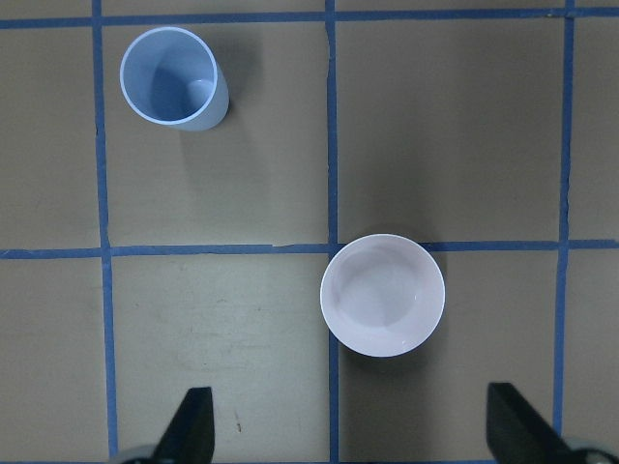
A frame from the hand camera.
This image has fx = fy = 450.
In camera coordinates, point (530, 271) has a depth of eighteen inches.
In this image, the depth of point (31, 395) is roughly nineteen inches.
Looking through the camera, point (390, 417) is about nineteen inches away.
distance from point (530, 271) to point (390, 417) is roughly eight inches
